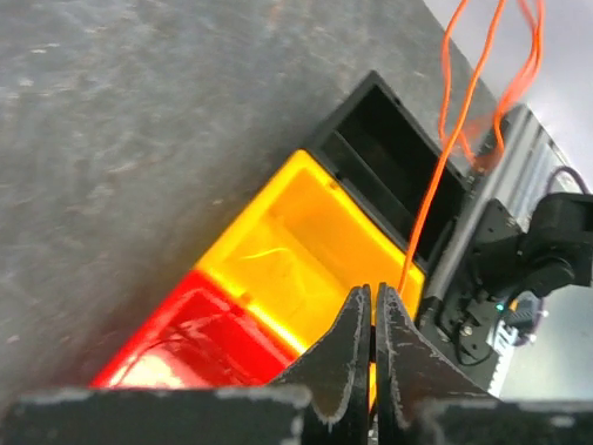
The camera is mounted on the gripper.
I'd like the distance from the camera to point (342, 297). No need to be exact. Maybe 443 mm.
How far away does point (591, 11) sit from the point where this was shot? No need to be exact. It's 585 mm away.
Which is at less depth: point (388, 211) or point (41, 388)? Point (41, 388) sits closer.
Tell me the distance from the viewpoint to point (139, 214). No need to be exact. Approximately 379 mm.
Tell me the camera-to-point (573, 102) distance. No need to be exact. It's 673 mm away.
